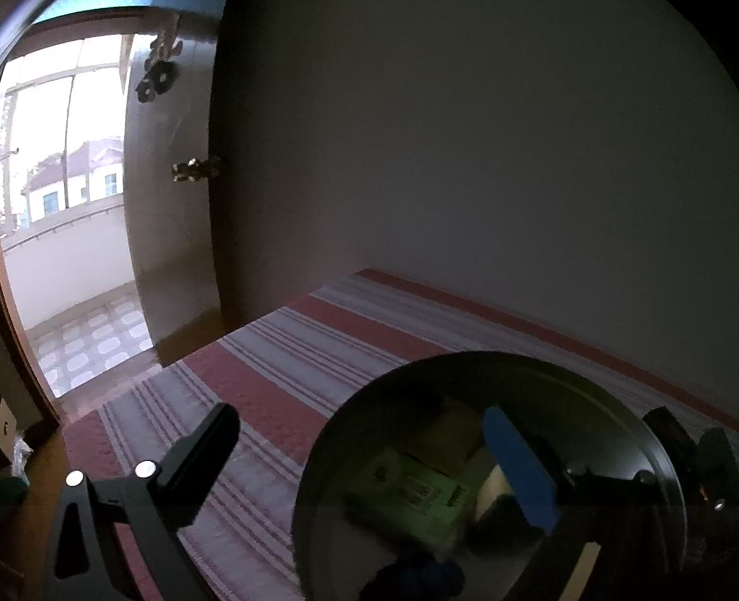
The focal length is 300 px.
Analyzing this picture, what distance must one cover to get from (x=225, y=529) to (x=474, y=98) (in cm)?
62.8

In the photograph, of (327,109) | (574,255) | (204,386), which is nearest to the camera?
(204,386)

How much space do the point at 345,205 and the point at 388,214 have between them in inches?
4.01

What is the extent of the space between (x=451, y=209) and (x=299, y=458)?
44.6 cm

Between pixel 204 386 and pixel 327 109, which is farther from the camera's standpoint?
pixel 327 109

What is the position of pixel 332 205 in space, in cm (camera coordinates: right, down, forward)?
(-7.8, -20.4, 61.6)

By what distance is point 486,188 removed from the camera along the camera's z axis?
1.460ft

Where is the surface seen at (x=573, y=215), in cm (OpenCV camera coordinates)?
(31.7, -13.6, 37.5)

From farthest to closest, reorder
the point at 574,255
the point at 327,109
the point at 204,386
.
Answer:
the point at 327,109, the point at 574,255, the point at 204,386

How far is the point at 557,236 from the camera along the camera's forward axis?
0.400 metres

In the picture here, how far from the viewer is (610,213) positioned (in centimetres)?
33.7

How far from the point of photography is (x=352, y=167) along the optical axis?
56.2 cm

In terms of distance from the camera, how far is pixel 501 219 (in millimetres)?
448

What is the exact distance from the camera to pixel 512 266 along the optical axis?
0.460m

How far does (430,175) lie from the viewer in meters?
0.489

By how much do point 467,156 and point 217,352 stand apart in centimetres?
48.0

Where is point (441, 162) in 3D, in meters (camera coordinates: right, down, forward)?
(0.125, -0.241, 0.470)

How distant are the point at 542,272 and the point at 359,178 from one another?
15.05 inches

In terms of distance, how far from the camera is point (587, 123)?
0.309 m

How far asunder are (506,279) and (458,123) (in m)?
0.281

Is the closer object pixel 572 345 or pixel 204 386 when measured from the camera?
pixel 204 386

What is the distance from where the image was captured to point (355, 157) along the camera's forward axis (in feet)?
1.805
